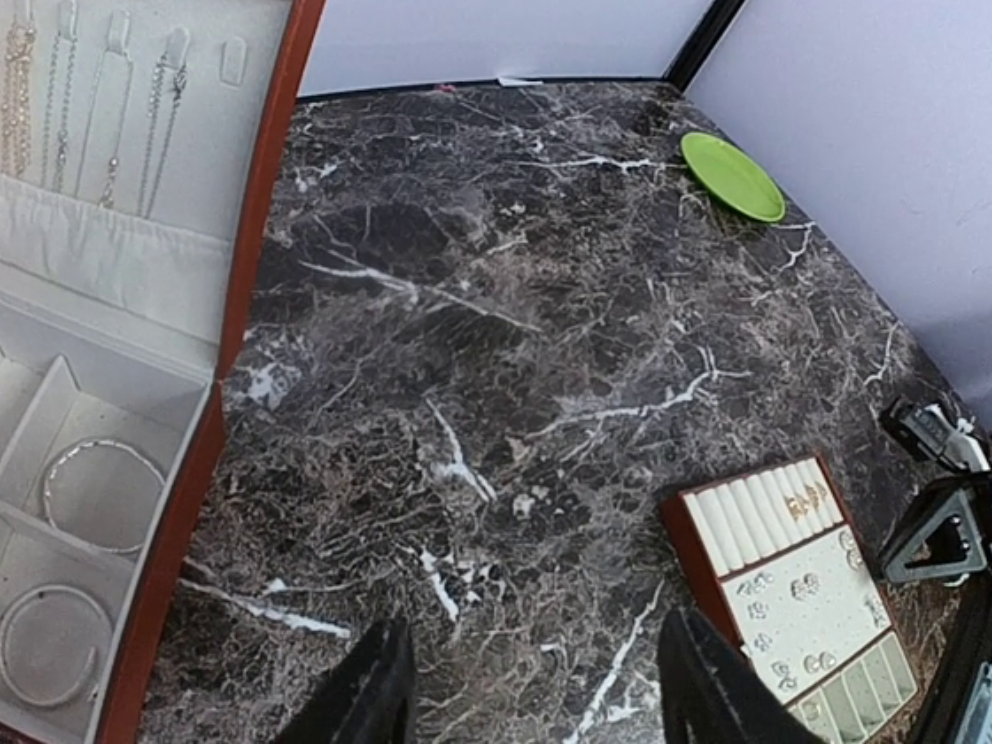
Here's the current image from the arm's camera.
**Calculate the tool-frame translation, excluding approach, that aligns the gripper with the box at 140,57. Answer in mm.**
The alignment correction needed for the box at 140,57 in the gripper's own frame is 146mm left and 103mm up.

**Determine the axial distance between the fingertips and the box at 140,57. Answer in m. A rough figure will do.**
Counting only the direction the gripper points, the box at 140,57 is ahead of the jaw tips by 0.14m.

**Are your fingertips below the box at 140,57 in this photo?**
Yes.

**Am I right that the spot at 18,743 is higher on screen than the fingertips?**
No.

